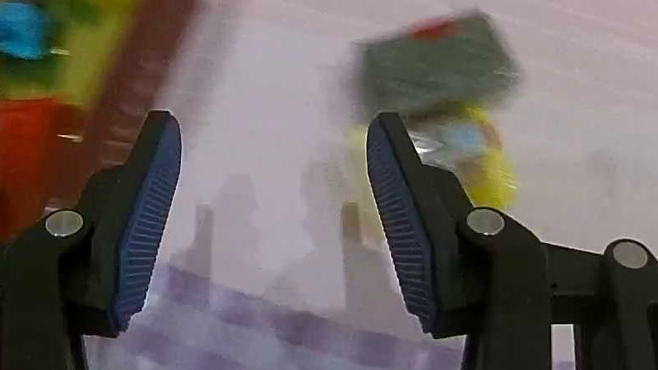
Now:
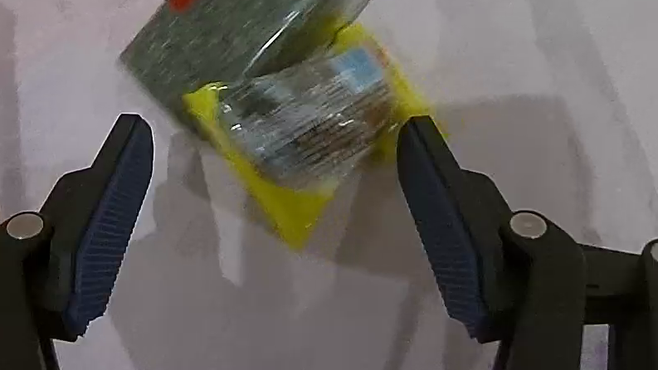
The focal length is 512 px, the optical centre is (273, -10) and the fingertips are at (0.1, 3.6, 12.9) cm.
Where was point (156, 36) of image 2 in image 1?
[391, 48]
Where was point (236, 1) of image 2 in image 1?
[452, 56]
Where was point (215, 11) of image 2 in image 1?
[438, 50]
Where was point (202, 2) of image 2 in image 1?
[435, 44]
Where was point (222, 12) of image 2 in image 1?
[442, 53]
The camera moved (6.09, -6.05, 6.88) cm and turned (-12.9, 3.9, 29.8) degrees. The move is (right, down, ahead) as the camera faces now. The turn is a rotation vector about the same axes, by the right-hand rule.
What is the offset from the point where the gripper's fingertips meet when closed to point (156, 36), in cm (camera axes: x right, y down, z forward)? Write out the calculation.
In image 1: (391, 48)
Lens distortion: small
With the camera's turn undone = (391, 48) rotated by (12.9, -3.9, -29.8) degrees = (341, -120)
Parallax in x = 341 - 156 = 185 px
Pixels from centre = 341 - 273 = 68 px
Depth = (focal length · move right - pixels from centre · move ahead) / parallax = (512 · 6.09 - 68 · 6.88) / 185 = (3118.08 - 467.84) / 185 = 2650.24 / 185 = 14.3 cm
Right of the camera = (x - centre x) · depth / focal length = (156 - 273) · 14.3 / 512 = -3.3 cm
Down from the camera = (y - centre y) · depth / focal length = (36 - (-10)) · 14.3 / 512 = 1.3 cm
Offset = (right, down, depth) - fingertips = (-3.3, 1.3, 14.3) - (0.1, 3.6, 12.9) = (-3.4, -2.3, 1.4) cm
Between the fingers? no
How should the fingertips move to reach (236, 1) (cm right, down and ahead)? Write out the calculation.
In image 1: (452, 56)
Lens distortion: too large to triangulate
Estimated depth ≈ 13.7 cm
Right of the camera = (x - centre x) · depth / focal length = (236 - 273) · 13.7 / 512 = -1.0 cm
Down from the camera = (y - centre y) · depth / focal length = (1 - (-10)) · 13.7 / 512 = 0.3 cm
Offset = (right, down, depth) - fingertips = (-1.0, 0.3, 13.7) - (0.1, 3.6, 12.9) = (-1.1, -3.3, 0.8) cm
Between the fingers? no
